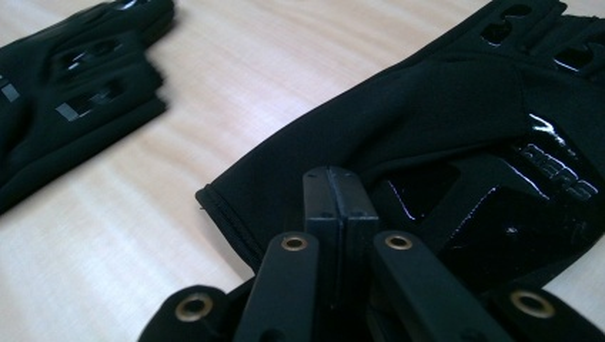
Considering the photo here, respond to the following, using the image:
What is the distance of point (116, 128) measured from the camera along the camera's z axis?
0.142 meters

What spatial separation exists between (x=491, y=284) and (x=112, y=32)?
19.7cm

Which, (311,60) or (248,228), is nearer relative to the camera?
(248,228)

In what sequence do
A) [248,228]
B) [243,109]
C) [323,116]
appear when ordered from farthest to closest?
[243,109]
[323,116]
[248,228]

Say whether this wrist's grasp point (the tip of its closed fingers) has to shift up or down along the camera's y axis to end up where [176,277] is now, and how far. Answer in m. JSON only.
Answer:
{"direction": "down", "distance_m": 0.033}

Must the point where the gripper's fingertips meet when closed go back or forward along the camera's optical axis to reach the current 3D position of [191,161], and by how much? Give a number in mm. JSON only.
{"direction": "forward", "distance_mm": 24}

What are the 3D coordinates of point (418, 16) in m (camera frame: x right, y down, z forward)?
(0.065, -0.086, 0.172)

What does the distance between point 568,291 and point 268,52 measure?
157 millimetres

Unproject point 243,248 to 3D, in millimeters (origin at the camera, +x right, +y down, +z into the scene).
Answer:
(-18, 24, 95)

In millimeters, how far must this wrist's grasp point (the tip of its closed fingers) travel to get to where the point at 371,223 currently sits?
40

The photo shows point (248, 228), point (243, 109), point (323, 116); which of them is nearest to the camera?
point (248, 228)

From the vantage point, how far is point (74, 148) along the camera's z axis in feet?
0.443

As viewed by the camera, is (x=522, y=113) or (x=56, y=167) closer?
(x=522, y=113)

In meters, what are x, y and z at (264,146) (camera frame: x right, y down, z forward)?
(-0.014, -0.009, 0.117)

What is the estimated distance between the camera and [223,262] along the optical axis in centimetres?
10.6

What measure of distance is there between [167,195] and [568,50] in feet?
0.584

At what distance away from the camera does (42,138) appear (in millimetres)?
133

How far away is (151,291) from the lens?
0.365ft

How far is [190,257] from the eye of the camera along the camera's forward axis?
116 millimetres

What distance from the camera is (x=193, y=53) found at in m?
0.171

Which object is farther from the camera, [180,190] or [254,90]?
[254,90]

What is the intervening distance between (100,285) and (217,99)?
3.68 inches

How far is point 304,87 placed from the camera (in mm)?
152

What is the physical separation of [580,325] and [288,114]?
0.391 feet

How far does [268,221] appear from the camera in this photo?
9.9cm

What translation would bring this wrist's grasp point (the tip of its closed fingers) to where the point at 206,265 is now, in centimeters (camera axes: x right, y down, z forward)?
(-4.4, 2.9, 0.2)

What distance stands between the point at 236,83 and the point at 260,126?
3.1cm
